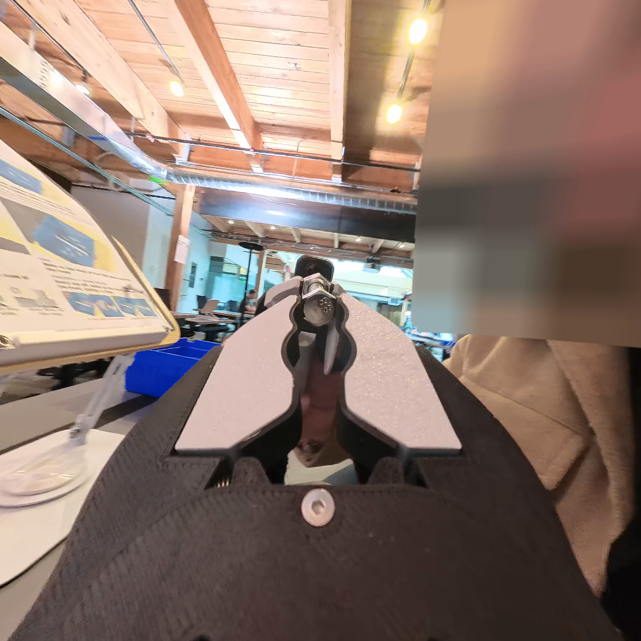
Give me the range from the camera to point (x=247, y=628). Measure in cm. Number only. 3.7
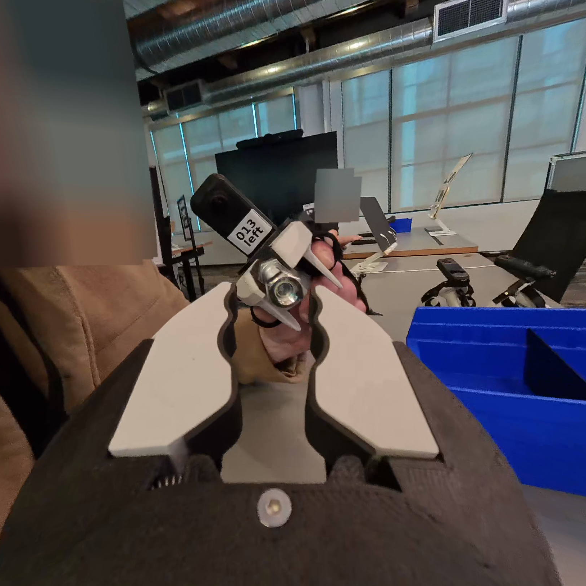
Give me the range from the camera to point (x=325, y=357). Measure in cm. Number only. 8.8
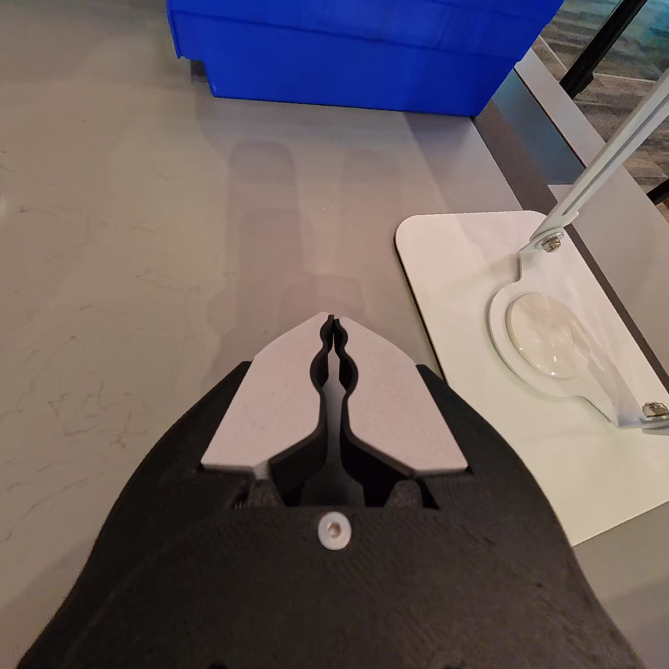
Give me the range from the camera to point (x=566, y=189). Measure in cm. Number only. 28.4
